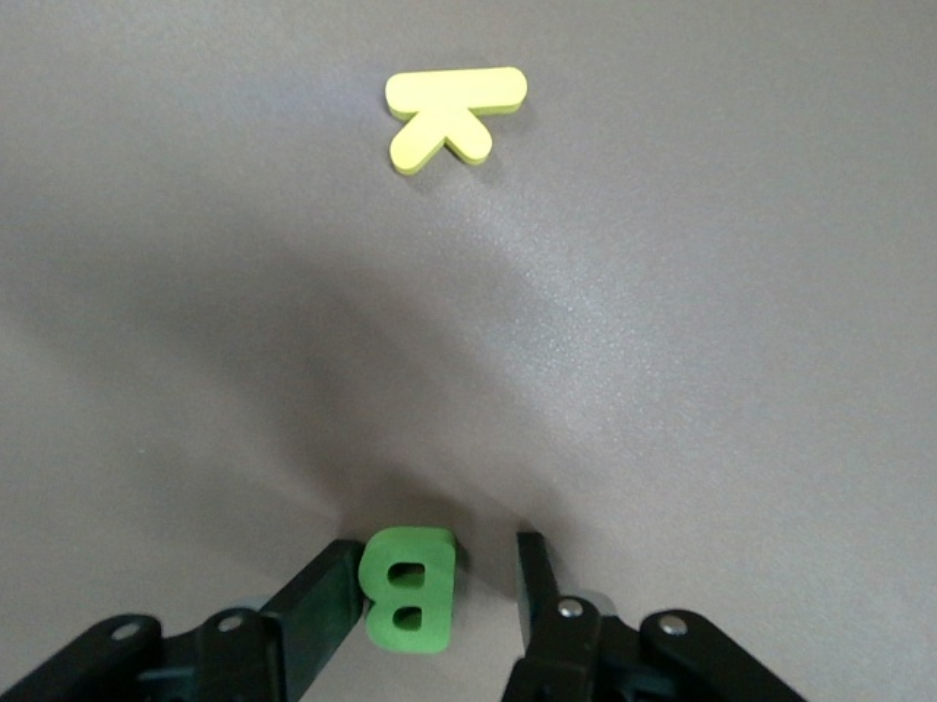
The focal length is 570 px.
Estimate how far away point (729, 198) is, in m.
0.146
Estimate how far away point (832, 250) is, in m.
0.150
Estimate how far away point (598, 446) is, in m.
0.150
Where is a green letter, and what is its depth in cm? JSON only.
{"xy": [407, 562], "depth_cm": 14.4}
